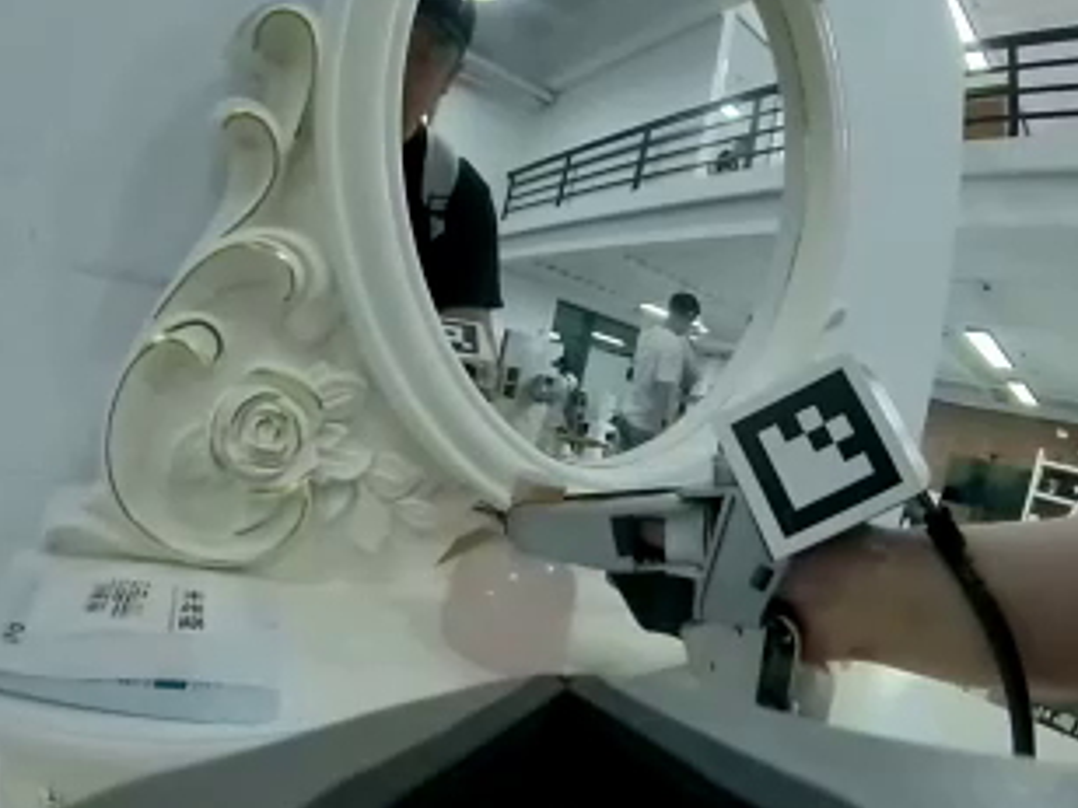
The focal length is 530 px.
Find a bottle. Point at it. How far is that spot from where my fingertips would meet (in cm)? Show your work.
Where the fingertips would meet: at (589, 655), depth ~ 11.0 cm
Bottle: at (509, 603), depth ~ 27.3 cm
Ahead = object depth - fingertip depth = 27.3 - 11.0 = 16.3 cm
Right of the fingertips ~ -3.2 cm
Down from the fingertips ~ 4.9 cm
Distance = sqrt(ahead**2 + right**2 + down**2) = sqrt(16.3**2 + (-3.2)**2 + 4.9**2) = 17.3 cm
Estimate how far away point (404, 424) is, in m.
0.313
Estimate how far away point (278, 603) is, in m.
0.266
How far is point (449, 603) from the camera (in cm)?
28.4
